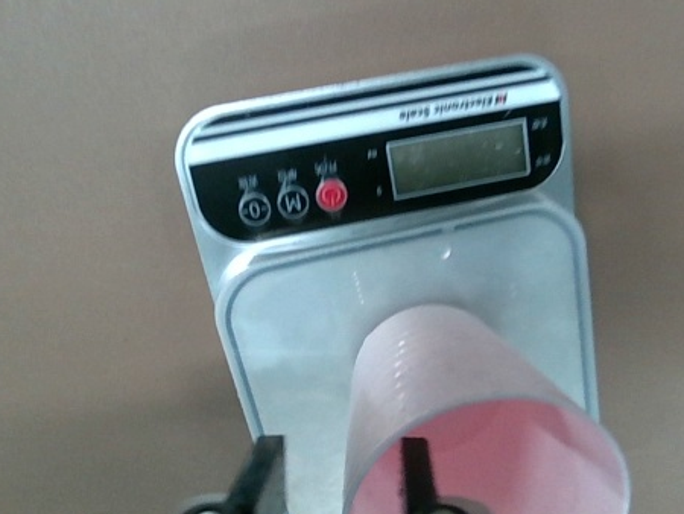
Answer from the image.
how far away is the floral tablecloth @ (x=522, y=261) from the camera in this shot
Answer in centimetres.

floral tablecloth not visible

Work out how far the surface at (x=587, y=201) is from the camera's viewpoint. Answer in centimetres.

25.3

Where in the image can you see a grey scale?

(x=389, y=274)

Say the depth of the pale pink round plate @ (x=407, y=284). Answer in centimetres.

not in the image

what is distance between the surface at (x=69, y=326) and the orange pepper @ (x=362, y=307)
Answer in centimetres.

not in frame

